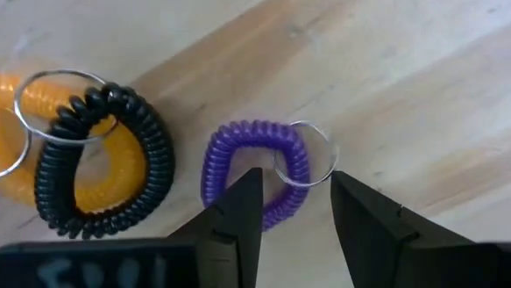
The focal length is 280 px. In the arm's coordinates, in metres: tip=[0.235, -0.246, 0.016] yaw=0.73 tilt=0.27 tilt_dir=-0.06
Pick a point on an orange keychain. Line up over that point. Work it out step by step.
Orange keychain: pixel (10, 150)
Going straight down, the gripper lands at: (301, 182)
Error right in the image: about -0.097 m
Error up in the image: about 0.021 m
Image right, in the arm's axes = (cos(yaw), sin(yaw)) = (cos(0.73), sin(0.73)) = (0.745, 0.667)
Image up, in the arm's axes = (-sin(yaw), cos(yaw)) = (-0.667, 0.745)
Move = error right * image right + error up * image up = -0.097 * (0.745, 0.667) + 0.021 * (-0.667, 0.745) = (-0.086, -0.049) m
Goal = tip + move = (0.235, -0.246) + (-0.086, -0.049) = (0.149, -0.295) m
Distance to move = sqrt((-0.086)^2 + (-0.049)^2) = 0.099 m
Lined up to begin with (within 0.02 m)? 0.099 >= 0.02, so no
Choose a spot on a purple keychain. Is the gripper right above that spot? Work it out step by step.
Purple keychain: pixel (295, 162)
Going straight down, the gripper lands at: (301, 182)
Error right in the image: about -0.002 m
Error up in the image: about 0.011 m
Image right, in the arm's axes = (cos(yaw), sin(yaw)) = (cos(0.73), sin(0.73)) = (0.745, 0.667)
Image up, in the arm's axes = (-sin(yaw), cos(yaw)) = (-0.667, 0.745)
Move = error right * image right + error up * image up = -0.002 * (0.745, 0.667) + 0.011 * (-0.667, 0.745) = (-0.009, 0.007) m
Goal = tip + move = (0.235, -0.246) + (-0.009, 0.007) = (0.226, -0.239) m
Distance to move = sqrt((-0.009)^2 + 0.007^2) = 0.011 m
Lined up (within 0.02 m)? 0.011 < 0.02, so yes
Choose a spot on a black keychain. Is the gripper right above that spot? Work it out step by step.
Black keychain: pixel (102, 162)
Going straight down, the gripper lands at: (301, 182)
Error right in the image: about -0.070 m
Error up in the image: about 0.013 m
Image right, in the arm's axes = (cos(yaw), sin(yaw)) = (cos(0.73), sin(0.73)) = (0.745, 0.667)
Image up, in the arm's axes = (-sin(yaw), cos(yaw)) = (-0.667, 0.745)
Move = error right * image right + error up * image up = -0.070 * (0.745, 0.667) + 0.013 * (-0.667, 0.745) = (-0.061, -0.037) m
Goal = tip + move = (0.235, -0.246) + (-0.061, -0.037) = (0.174, -0.283) m
Distance to move = sqrt((-0.061)^2 + (-0.037)^2) = 0.071 m
Lined up (within 0.02 m)? 0.071 >= 0.02, so no
